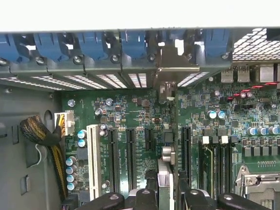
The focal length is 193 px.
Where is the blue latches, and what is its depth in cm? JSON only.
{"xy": [93, 45], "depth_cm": 9.2}
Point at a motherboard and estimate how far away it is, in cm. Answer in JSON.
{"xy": [234, 119], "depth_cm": 21.9}
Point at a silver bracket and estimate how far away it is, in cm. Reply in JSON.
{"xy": [168, 71], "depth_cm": 11.1}
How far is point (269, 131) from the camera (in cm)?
21.8
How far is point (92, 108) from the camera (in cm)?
21.3
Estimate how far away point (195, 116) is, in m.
0.217
